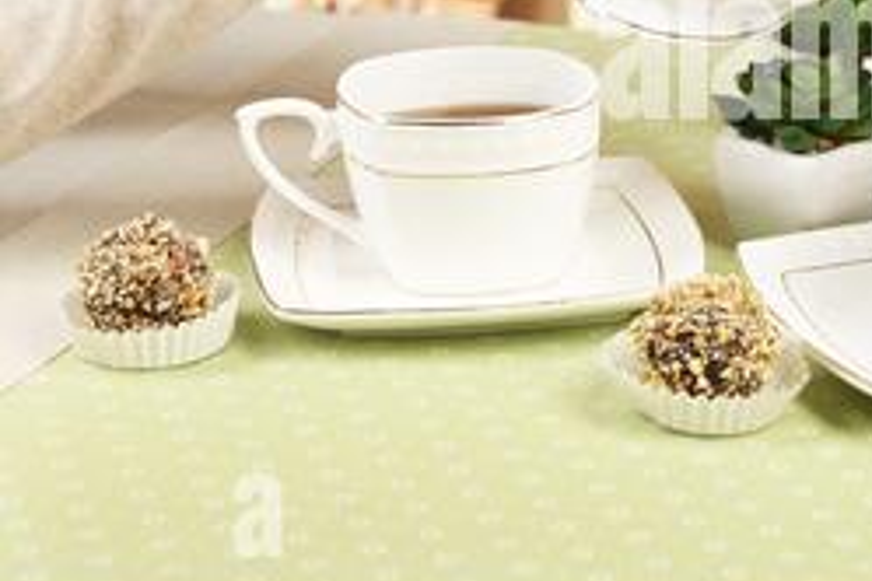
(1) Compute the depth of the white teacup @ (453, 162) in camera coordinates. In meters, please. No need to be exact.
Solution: It's 1.26 meters away.
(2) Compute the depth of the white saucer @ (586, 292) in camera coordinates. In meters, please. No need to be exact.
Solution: It's 1.29 meters away.
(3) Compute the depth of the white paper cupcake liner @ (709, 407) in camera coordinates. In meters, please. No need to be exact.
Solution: It's 1.19 meters away.
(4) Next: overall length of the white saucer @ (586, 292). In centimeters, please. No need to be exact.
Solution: 15 centimeters, roughly.
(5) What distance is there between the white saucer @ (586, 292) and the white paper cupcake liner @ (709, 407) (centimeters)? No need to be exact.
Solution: That's roughly 11 centimeters.
